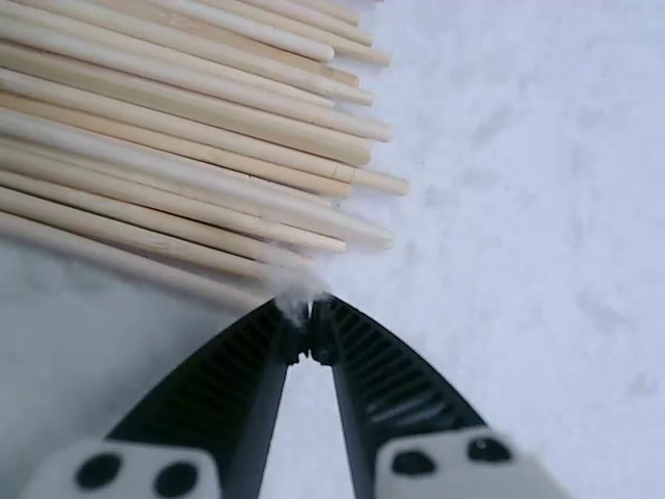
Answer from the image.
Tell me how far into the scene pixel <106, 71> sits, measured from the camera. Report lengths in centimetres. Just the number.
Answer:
14
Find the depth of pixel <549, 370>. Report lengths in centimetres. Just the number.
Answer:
16
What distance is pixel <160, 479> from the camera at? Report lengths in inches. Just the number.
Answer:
3
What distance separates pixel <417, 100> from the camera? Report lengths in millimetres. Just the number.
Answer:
168
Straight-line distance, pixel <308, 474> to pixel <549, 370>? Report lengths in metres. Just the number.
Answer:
0.09
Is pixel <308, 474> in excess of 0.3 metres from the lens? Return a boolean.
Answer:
False
